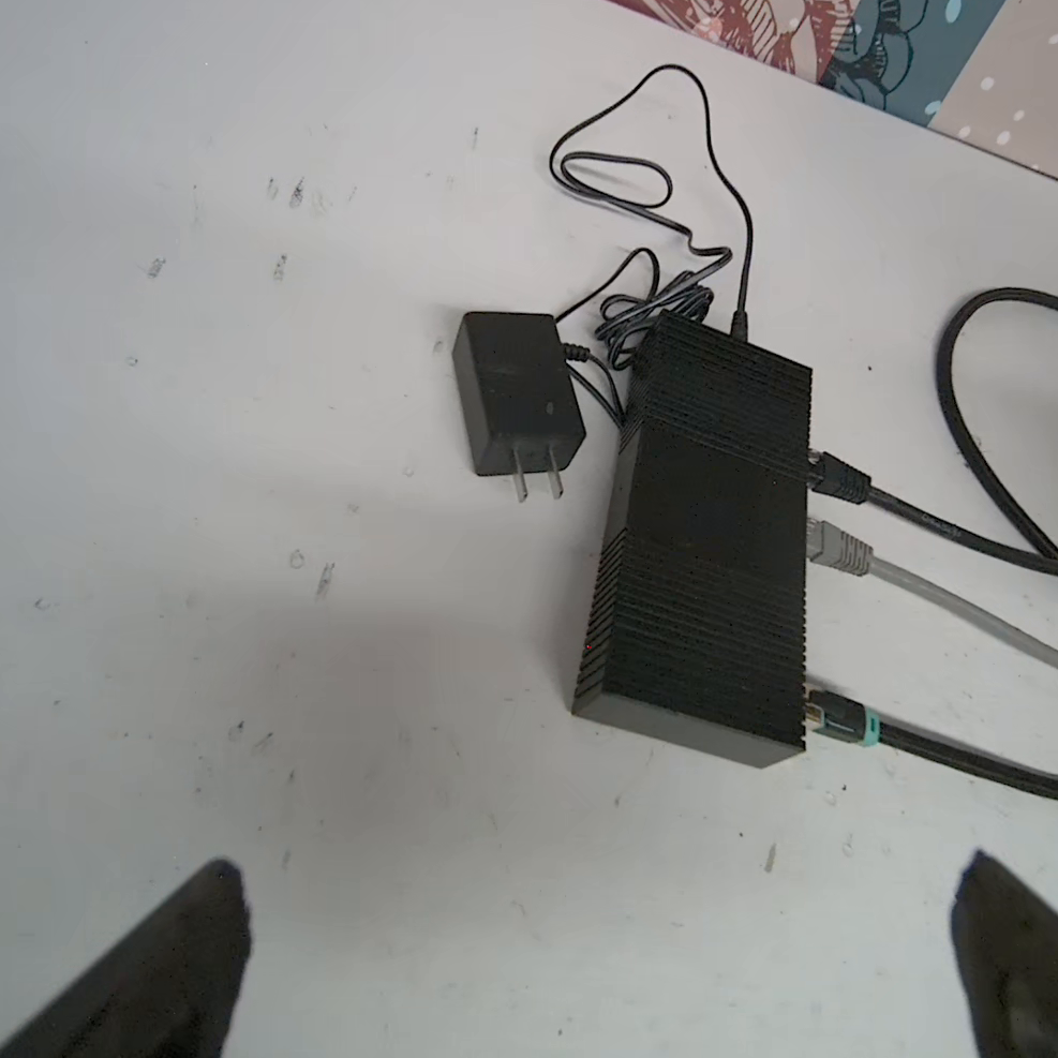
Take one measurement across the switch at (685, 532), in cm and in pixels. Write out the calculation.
Real span ≈ 7.0 cm
Opposite edges: (607, 520), (806, 552)
Apparent span = √((806 − 607)² + (552 − 520)²) = 202 px
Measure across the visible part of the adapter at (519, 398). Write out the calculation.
Real span ≈ 5.6 cm
Opposite edges: (503, 312), (533, 472)
Apparent span = √((533 − 503)² + (472 − 312)²) = 163 px
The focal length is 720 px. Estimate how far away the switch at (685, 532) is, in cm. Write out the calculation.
Distance from the camera = focal length × real span / apparent span = 720 × 7.0 / 202 = 25.0 cm
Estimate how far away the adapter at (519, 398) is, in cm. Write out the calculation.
Distance from the camera = focal length × real span / apparent span = 720 × 5.6 / 163 = 24.7 cm
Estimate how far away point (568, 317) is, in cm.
30.1
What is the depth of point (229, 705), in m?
0.198
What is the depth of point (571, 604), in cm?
24.1
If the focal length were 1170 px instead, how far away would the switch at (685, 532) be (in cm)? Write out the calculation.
Distance from the camera = focal length × real span / apparent span = 1170 × 7.0 / 202 = 40.5 cm
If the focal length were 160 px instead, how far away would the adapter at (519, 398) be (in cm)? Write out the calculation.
Distance from the camera = focal length × real span / apparent span = 160 × 5.6 / 163 = 5.5 cm
